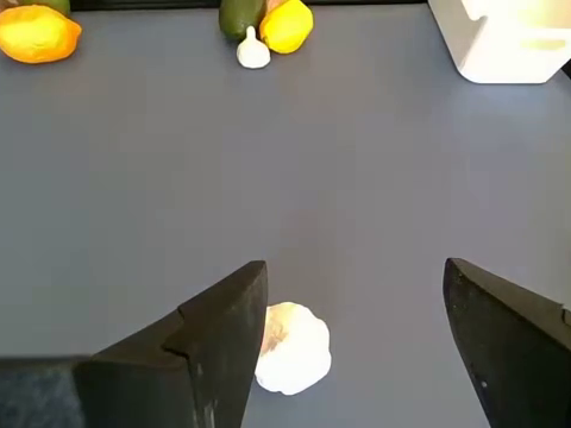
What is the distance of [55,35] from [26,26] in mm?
23

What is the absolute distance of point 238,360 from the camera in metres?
0.079

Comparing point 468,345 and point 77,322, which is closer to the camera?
point 468,345

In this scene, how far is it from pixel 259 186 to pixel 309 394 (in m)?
0.180

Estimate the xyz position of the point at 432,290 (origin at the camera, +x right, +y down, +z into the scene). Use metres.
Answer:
(0.120, 0.063, 0.307)

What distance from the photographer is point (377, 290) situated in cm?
30.6

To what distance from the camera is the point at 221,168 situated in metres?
0.366

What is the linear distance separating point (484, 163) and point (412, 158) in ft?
0.252

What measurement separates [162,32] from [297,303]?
37.0 centimetres

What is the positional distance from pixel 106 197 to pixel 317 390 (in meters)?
0.234

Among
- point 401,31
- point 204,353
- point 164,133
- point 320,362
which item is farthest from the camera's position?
point 401,31

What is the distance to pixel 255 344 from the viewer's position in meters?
0.090

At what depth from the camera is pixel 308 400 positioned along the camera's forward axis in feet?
0.860

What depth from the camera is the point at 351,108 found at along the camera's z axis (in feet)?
1.371

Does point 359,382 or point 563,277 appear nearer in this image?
point 359,382

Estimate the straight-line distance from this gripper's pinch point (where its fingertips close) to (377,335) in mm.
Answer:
199

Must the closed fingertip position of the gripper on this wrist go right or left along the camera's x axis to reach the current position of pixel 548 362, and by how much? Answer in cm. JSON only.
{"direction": "right", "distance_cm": 2.6}

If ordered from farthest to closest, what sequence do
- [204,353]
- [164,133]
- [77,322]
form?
1. [164,133]
2. [77,322]
3. [204,353]

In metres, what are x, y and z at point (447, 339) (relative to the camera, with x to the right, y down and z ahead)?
(0.124, 0.096, 0.286)

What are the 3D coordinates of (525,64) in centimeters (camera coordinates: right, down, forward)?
(27.9, -17.4, 43.0)

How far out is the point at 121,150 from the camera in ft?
1.221

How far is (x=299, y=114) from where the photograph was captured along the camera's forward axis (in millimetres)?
408

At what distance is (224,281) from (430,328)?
0.807 feet

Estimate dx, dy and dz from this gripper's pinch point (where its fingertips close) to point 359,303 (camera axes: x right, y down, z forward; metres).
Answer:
(0.039, 0.051, 0.192)

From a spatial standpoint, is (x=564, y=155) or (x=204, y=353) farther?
(x=564, y=155)

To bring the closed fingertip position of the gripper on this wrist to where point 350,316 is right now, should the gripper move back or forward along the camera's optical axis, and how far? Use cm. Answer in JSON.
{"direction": "forward", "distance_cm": 18.6}

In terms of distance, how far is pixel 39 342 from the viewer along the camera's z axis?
0.909 feet
